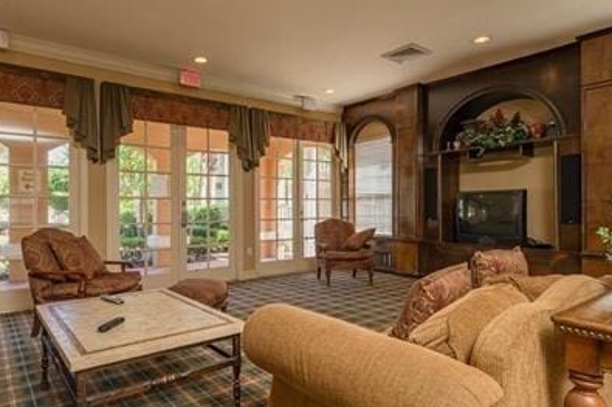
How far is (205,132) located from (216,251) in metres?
1.56

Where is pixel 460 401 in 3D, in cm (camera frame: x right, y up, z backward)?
(35, -46, -97)

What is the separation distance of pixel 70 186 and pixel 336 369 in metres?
3.76

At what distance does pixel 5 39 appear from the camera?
11.0 ft

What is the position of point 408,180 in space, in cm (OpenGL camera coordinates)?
(136, 32, -569)

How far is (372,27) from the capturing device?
12.4 ft

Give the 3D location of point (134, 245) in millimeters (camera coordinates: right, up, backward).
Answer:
(-2000, -481, -4408)

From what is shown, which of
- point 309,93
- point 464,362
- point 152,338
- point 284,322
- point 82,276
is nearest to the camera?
point 464,362

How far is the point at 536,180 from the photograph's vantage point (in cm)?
489

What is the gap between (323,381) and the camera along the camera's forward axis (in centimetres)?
122

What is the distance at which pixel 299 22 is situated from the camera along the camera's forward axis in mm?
3595

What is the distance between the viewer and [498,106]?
5.37 m

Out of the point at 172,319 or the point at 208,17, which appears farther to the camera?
the point at 208,17

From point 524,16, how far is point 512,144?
151cm

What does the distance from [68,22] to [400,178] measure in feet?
14.4

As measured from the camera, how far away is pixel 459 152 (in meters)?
5.27

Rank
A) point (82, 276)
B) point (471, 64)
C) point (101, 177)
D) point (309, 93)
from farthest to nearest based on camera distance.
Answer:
point (309, 93) > point (471, 64) > point (101, 177) > point (82, 276)

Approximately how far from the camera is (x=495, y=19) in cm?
380

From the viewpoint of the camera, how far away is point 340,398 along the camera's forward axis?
117 centimetres

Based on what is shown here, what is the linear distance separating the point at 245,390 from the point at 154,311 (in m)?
0.69

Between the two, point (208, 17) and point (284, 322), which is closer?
point (284, 322)

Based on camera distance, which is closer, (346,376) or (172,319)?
(346,376)

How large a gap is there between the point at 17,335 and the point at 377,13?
157 inches
